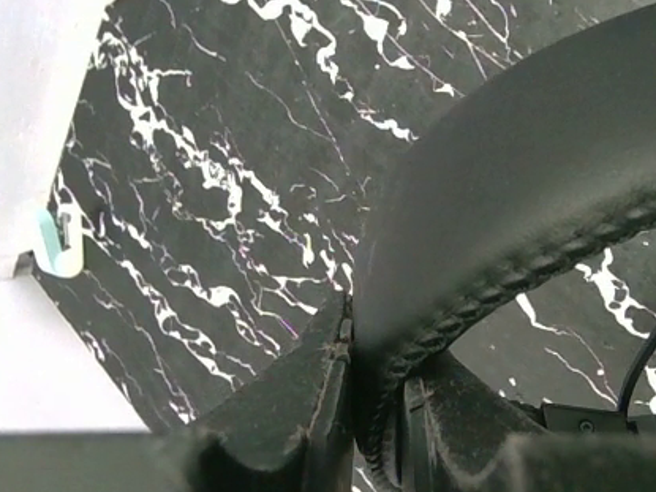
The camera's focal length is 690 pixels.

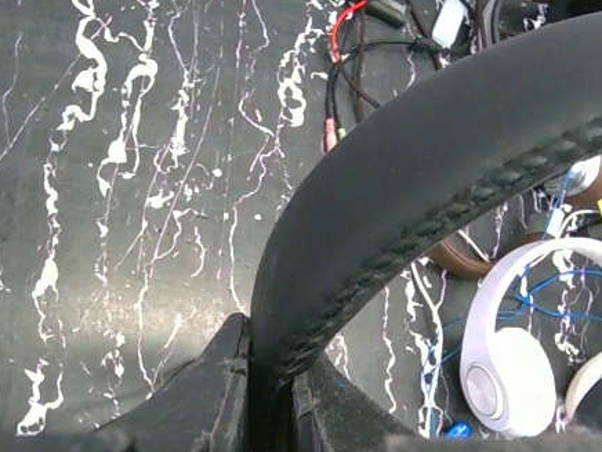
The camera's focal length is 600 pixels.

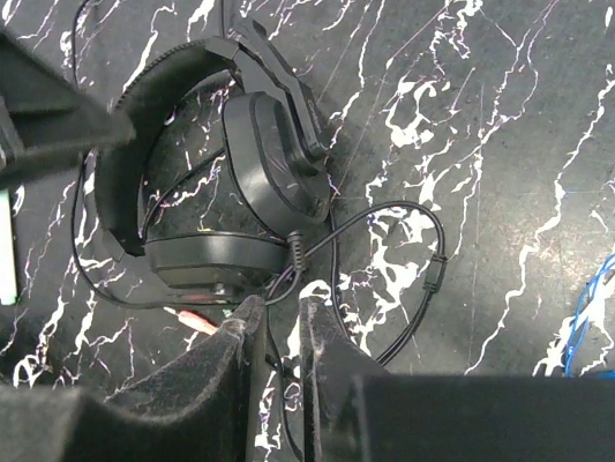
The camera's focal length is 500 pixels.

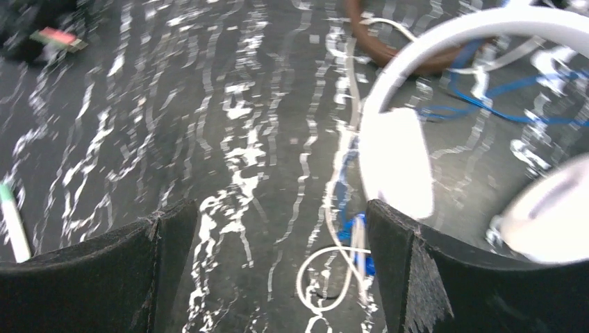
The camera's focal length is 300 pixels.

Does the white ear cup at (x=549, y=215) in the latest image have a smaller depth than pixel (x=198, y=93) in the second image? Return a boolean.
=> True
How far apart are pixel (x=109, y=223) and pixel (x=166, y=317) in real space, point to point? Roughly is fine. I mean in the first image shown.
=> Roughly 10 cm.
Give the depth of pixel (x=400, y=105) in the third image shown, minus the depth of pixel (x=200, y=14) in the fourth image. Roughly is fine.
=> -7 cm.
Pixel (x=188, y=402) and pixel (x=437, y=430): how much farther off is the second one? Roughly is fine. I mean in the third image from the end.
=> Roughly 42 cm.
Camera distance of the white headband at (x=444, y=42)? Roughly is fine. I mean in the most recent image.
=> Roughly 24 cm.
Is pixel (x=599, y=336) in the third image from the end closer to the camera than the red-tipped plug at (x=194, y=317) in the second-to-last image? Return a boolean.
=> False
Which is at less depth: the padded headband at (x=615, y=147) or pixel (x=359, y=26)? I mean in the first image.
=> The padded headband at (x=615, y=147).
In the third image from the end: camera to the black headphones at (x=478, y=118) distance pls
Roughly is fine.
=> Roughly 8 cm.
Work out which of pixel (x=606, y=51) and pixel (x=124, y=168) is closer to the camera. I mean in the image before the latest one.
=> Pixel (x=606, y=51).
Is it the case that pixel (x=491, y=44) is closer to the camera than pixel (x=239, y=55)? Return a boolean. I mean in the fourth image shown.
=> True
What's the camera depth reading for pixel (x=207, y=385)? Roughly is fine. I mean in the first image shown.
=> Roughly 57 cm.
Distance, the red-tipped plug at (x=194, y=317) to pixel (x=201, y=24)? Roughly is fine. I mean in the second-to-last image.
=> Roughly 22 cm.
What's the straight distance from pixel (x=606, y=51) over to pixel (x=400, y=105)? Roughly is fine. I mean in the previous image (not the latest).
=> Roughly 11 cm.
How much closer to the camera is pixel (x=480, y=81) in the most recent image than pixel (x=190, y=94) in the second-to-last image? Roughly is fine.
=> 9 cm.
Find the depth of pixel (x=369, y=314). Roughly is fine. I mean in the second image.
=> Roughly 51 cm.
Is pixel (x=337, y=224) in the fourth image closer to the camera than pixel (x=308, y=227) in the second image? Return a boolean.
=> False
